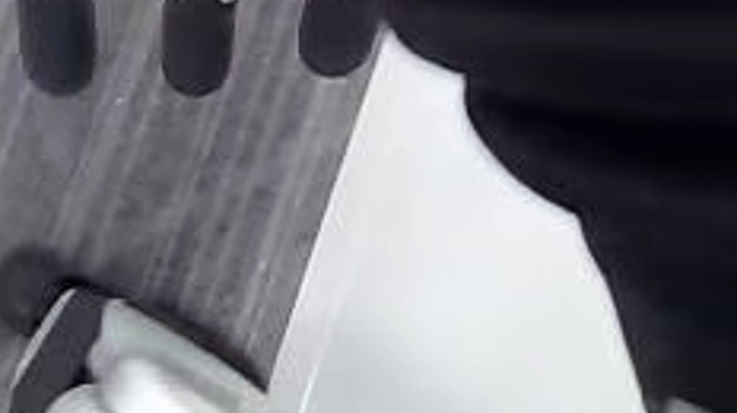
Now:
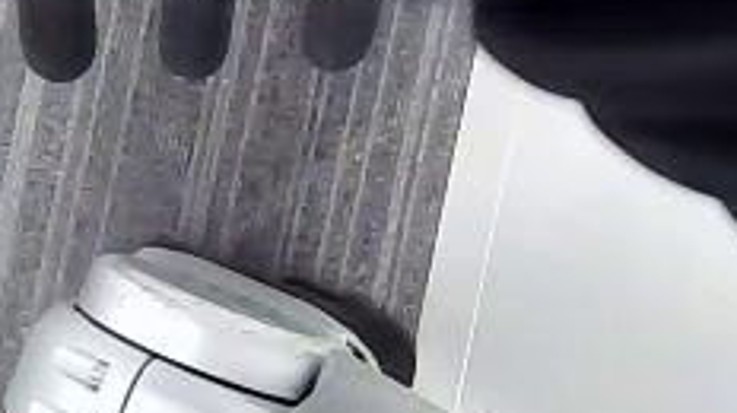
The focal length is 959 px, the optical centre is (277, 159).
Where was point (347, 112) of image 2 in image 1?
[233, 148]
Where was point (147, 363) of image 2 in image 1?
moved
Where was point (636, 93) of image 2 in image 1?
on the gripper
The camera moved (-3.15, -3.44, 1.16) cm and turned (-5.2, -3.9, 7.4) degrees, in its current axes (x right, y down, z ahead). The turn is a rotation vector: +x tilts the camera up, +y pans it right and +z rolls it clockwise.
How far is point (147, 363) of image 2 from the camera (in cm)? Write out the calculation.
Match in image 1: it moved, so can't triangulate
Estimated depth ≈ 32.0 cm
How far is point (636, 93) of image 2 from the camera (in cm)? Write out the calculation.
Match in image 1: it moves with the camera, so can't triangulate
Estimated depth ≈ 6.6 cm
